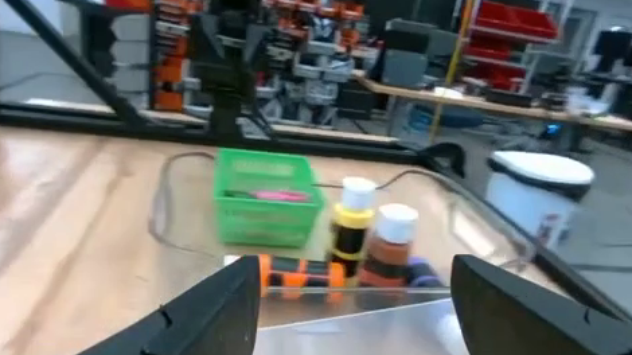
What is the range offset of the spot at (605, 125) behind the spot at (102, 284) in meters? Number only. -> 2.318
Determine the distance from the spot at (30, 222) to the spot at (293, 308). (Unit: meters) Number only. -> 0.279
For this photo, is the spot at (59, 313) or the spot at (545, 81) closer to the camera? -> spot at (59, 313)
